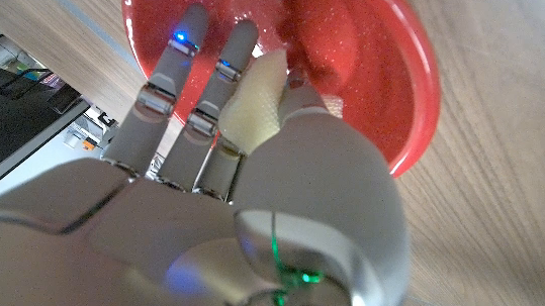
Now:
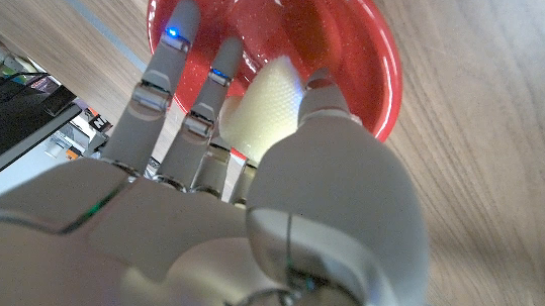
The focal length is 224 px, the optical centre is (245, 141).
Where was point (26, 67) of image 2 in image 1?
[38, 62]
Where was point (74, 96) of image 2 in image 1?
[79, 94]
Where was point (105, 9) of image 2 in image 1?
[93, 6]
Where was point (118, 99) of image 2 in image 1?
[121, 98]
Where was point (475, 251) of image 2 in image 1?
[507, 268]
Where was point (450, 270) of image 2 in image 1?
[475, 282]
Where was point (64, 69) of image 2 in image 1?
[65, 67]
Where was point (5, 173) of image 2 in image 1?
[28, 163]
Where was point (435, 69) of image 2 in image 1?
[472, 73]
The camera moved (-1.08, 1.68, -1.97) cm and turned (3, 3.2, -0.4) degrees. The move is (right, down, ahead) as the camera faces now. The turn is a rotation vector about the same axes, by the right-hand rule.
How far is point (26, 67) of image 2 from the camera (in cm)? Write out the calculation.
Same point in image 1: (38, 62)
Lens distortion: small, but non-square pixels can throw off triangulation
Depth by eye ~ 85.8 cm
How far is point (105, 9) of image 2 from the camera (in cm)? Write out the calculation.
Same point in image 1: (93, 6)
Lens distortion: small, but non-square pixels can throw off triangulation
Depth by eye ~ 22.5 cm
